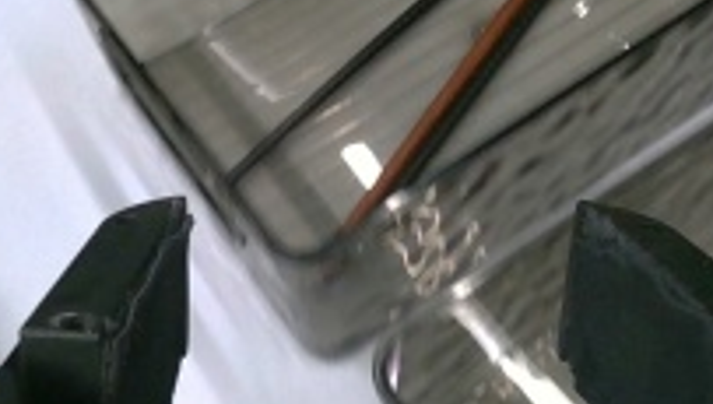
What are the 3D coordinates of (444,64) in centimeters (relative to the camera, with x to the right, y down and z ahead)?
(3.4, -5.3, 30.0)

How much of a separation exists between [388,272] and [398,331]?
4.4 centimetres

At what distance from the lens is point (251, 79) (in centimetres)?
30.2

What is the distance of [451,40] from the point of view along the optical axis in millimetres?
305

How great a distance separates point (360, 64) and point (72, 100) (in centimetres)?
11.8

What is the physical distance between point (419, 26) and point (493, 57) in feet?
0.110

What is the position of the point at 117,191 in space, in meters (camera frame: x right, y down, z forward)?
(-0.090, -0.004, 0.281)

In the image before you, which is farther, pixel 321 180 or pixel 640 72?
pixel 321 180

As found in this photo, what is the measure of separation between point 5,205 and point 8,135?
1.33 inches

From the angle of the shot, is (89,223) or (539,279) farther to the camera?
(89,223)

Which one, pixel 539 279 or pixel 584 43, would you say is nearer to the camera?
pixel 539 279

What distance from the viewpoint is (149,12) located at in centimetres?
29.3

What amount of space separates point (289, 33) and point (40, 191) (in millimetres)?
117

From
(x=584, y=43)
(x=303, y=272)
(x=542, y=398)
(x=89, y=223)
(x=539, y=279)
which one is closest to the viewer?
(x=303, y=272)

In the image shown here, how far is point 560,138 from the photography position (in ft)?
0.704

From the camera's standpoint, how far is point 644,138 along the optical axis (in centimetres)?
26.5

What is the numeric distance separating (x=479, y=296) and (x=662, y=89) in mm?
102

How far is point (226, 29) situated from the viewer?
1.038 ft

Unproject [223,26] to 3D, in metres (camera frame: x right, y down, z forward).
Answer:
(-0.056, -0.074, 0.317)

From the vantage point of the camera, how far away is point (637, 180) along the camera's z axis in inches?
7.36

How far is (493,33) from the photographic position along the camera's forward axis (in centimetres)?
29.6

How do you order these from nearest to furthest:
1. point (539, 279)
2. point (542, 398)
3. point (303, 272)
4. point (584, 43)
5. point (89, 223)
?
point (303, 272) → point (539, 279) → point (542, 398) → point (89, 223) → point (584, 43)

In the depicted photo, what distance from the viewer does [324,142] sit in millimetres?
285
